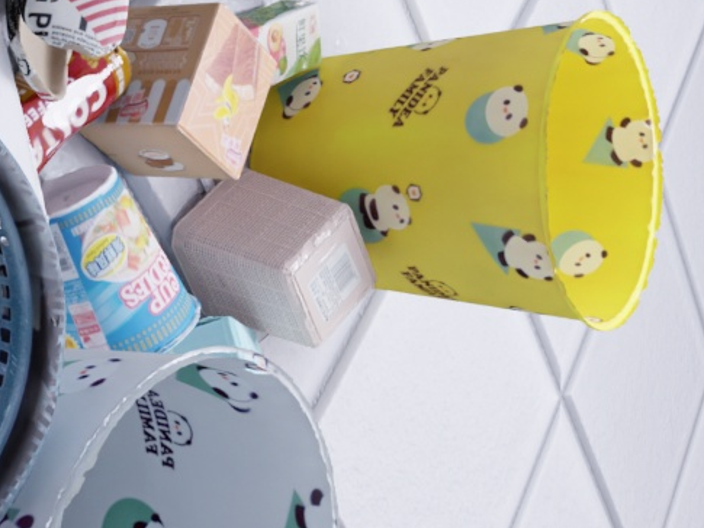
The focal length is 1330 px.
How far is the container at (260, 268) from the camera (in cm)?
95.9
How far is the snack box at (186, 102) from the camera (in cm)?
89.7
